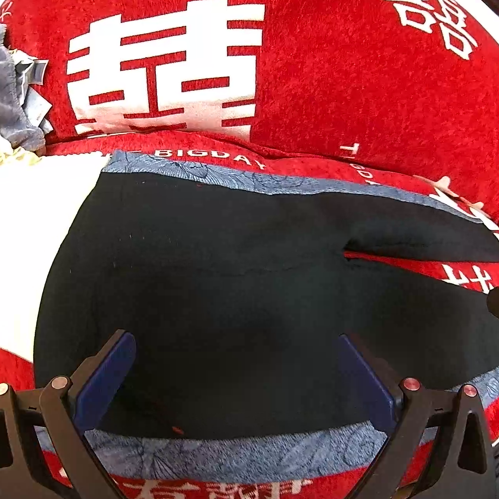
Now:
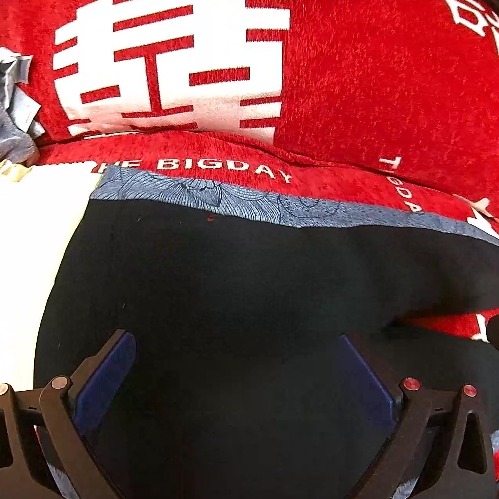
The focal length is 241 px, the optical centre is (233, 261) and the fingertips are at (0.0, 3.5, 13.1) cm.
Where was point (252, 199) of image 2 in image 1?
[231, 175]
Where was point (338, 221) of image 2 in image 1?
[303, 190]
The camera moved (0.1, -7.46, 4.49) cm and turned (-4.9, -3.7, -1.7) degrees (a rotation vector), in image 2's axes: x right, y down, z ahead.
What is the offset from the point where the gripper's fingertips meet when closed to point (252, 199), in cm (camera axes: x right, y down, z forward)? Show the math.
Match in image 1: (231, 175)
Lens distortion: too large to triangulate
Estimated depth ≈ 25.1 cm
Right of the camera = (x − centre x) × depth ÷ focal length = (252 − 233) × 25.1 ÷ 241 = 2.0 cm
Down from the camera = (y − centre y) × depth ÷ focal length = (199 − 261) × 25.1 ÷ 241 = -6.5 cm
From the fingertips = (right, down, depth) − fingertips = (2.0, -6.5, 25.1) − (0.0, 3.5, 13.1) = (2.0, -10.0, 12.0) cm
Would the fingertips close on that exact spot? no
